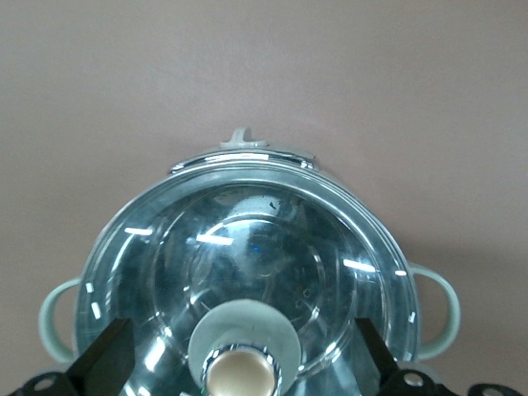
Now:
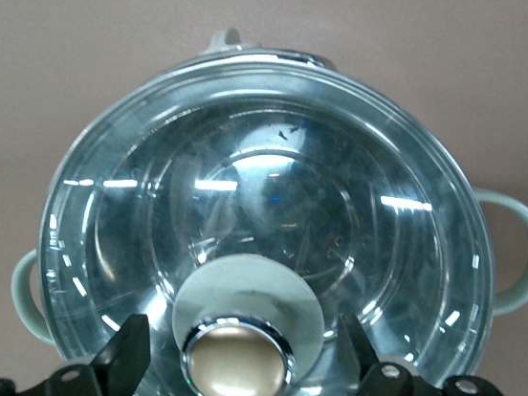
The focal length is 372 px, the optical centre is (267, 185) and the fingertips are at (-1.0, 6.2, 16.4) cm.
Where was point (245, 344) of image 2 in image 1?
[249, 365]
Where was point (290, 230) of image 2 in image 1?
[269, 280]
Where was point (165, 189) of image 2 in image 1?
[172, 239]
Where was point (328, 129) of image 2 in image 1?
[310, 207]
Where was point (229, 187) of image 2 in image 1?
[224, 241]
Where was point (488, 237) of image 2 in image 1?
[417, 300]
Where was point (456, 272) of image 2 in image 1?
[396, 325]
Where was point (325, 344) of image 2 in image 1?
[298, 376]
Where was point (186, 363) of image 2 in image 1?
[205, 378]
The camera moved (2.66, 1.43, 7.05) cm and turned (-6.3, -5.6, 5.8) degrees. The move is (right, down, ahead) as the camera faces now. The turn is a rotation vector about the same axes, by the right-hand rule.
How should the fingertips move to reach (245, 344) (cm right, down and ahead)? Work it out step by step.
Match in image 1: (249, 365)
Lens distortion: small
Corrected for the turn = (249, 365) rotated by (6.3, 5.6, -5.8) degrees = (301, 316)
Shift in x = 301 - 245 = 56 px
Pixels from centre = 301 - 267 = 34 px
Depth = (focal length * move right - pixels from centre * move ahead) / shift = (372 * 2.66 - 34 * 7.05) / 56 = (989.52 - 239.7) / 56 = 749.82 / 56 = 13.4 cm
Right of the camera = (x - centre x) * depth / focal length = (245 - 267) * 13.4 / 372 = -0.8 cm
Down from the camera = (y - centre y) * depth / focal length = (344 - 185) * 13.4 / 372 = 5.7 cm
Offset = (right, down, depth) - fingertips = (-0.8, 5.7, 13.4) - (-1.0, 6.2, 16.4) = (0.2, -0.5, -3.0) cm
Would the fingertips close on that exact spot? maybe
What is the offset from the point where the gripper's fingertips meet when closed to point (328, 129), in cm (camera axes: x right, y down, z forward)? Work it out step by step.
Match in image 1: (310, 207)
Lens distortion: small
Corrected for the turn = (310, 207) rotated by (6.3, 5.6, -5.8) degrees = (347, 160)
Shift in y = 160 - 129 = 31 px
Pixels from centre = 160 - 185 = -25 px
Depth = (focal length * move down - pixels from centre * move ahead) / shift = (372 * 1.43 - (-25) * 7.05) / 31 = (531.96 - (-176.25)) / 31 = 708.21 / 31 = 22.8 cm
Right of the camera = (x - centre x) * depth / focal length = (328 - 267) * 22.8 / 372 = 3.7 cm
Down from the camera = (y - centre y) * depth / focal length = (129 - 185) * 22.8 / 372 = -3.4 cm
Offset = (right, down, depth) - fingertips = (3.7, -3.4, 22.8) - (-1.0, 6.2, 16.4) = (4.7, -9.6, 6.4) cm
Would the fingertips close on that exact spot? no
